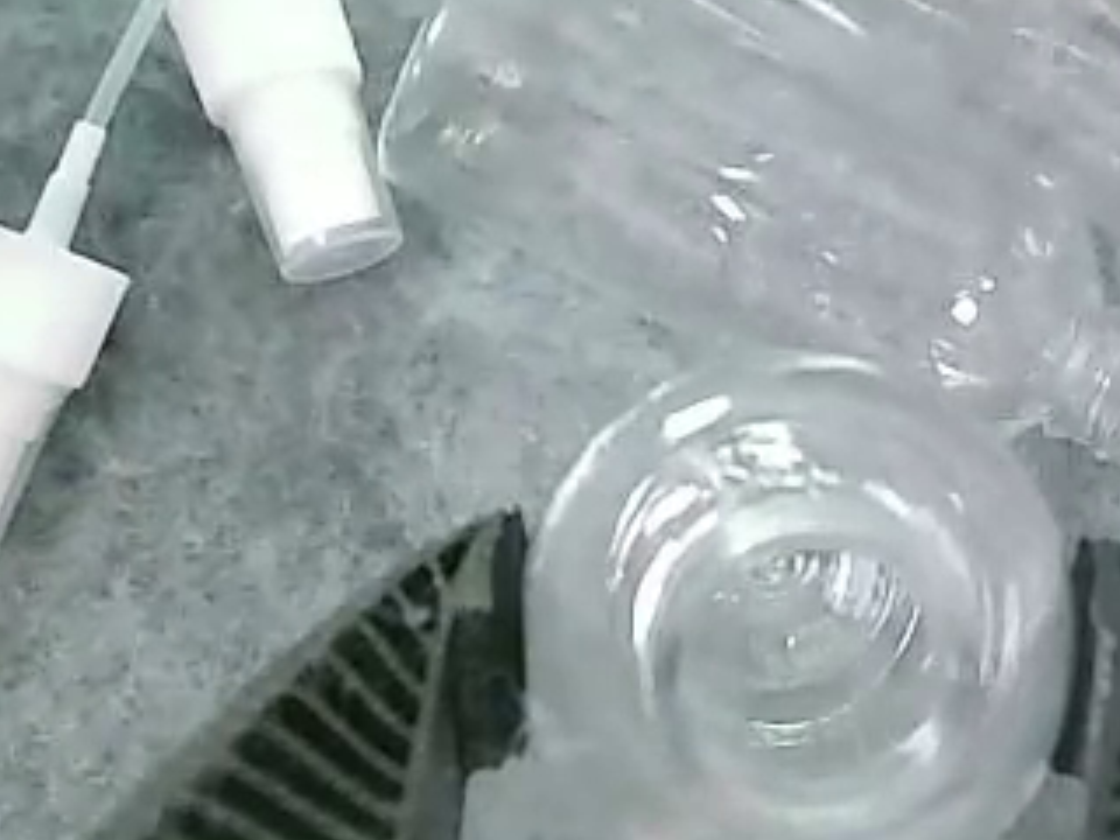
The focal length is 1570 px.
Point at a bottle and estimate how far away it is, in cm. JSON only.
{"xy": [635, 124], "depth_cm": 23.8}
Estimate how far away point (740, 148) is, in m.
0.24
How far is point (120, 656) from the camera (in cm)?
21.4
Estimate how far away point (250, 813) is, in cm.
9.6
